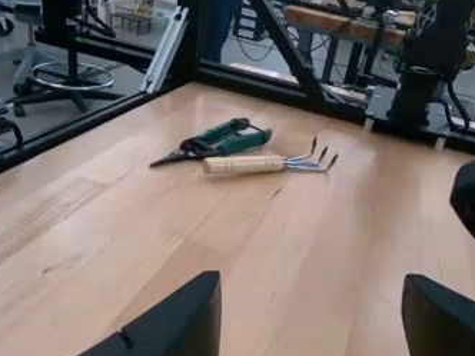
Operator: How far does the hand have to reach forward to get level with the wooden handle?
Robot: 362mm
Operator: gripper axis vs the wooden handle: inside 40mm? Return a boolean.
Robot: False
